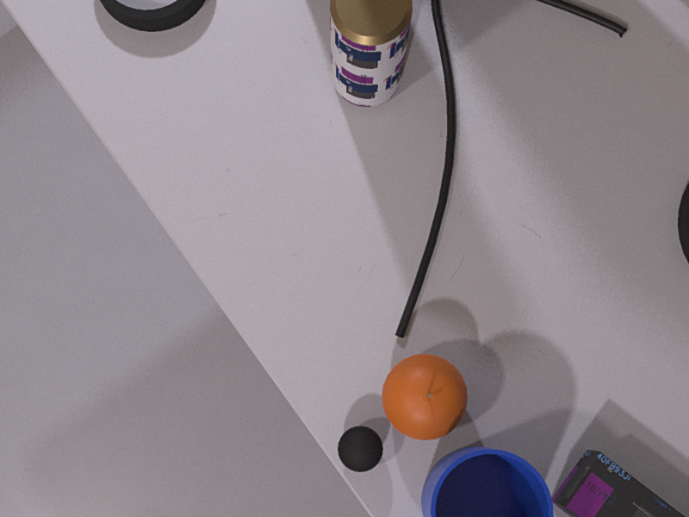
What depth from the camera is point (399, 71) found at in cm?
71.8

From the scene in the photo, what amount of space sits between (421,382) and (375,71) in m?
0.213

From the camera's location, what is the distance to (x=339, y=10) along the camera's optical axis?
2.082 feet

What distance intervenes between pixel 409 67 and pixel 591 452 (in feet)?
1.033

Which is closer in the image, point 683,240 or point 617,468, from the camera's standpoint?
point 617,468

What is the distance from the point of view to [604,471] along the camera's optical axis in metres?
0.683

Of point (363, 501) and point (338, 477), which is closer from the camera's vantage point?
point (363, 501)

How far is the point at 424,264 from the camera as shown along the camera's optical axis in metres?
0.737

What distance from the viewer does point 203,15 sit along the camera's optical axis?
0.775m

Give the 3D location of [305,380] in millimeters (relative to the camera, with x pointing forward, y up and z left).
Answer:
(730, -89, 29)

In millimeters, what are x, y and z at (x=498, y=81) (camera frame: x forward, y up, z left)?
(767, 135, -118)

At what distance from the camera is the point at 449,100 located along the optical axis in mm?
758

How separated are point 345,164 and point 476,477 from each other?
0.249m

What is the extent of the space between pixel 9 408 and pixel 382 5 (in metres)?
0.905

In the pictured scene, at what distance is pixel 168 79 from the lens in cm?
76.7

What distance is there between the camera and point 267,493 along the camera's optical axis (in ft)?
4.284

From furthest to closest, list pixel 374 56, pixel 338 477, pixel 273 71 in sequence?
pixel 338 477 → pixel 273 71 → pixel 374 56
